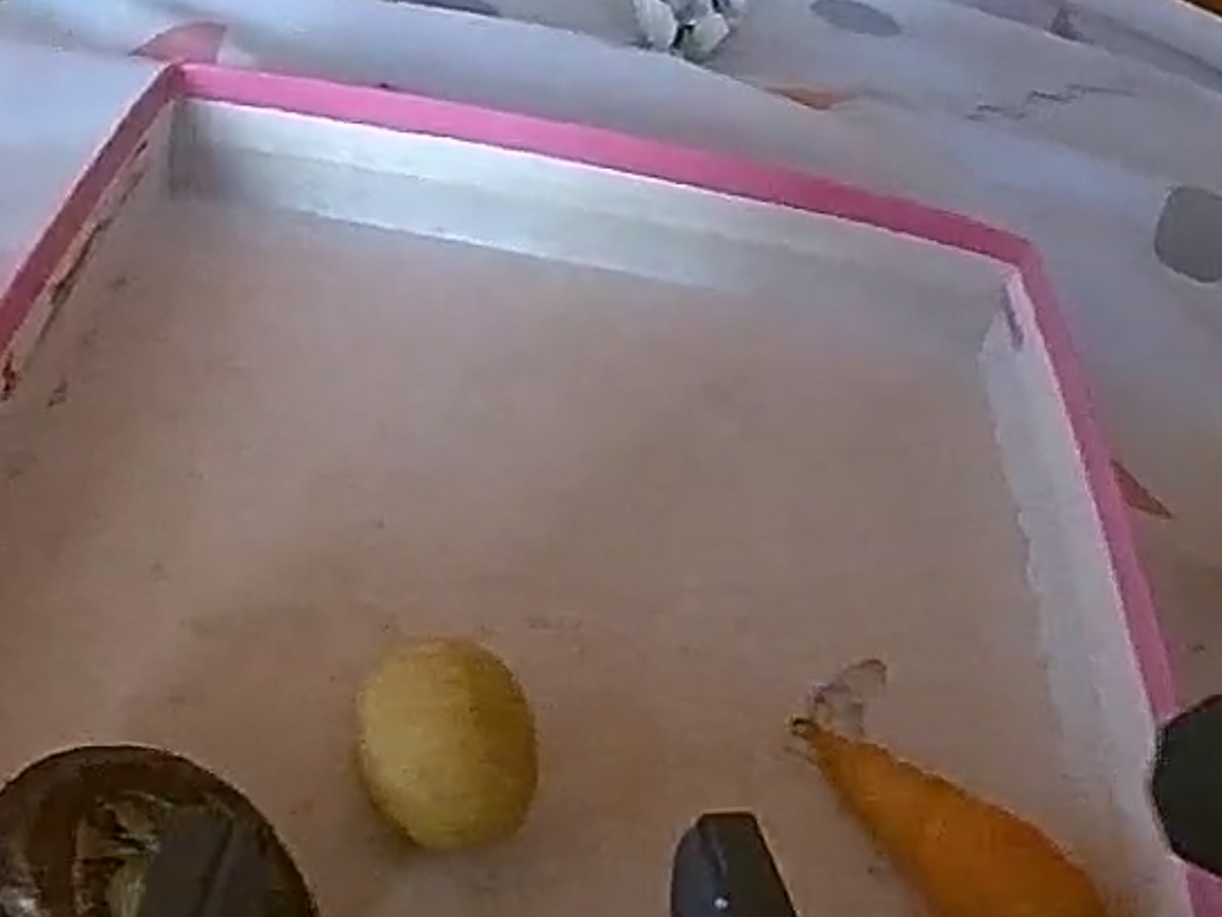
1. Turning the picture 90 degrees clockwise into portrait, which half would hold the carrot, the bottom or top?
bottom
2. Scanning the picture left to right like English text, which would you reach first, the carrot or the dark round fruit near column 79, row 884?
the dark round fruit
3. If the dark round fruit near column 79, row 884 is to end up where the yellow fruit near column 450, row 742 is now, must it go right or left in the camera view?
right
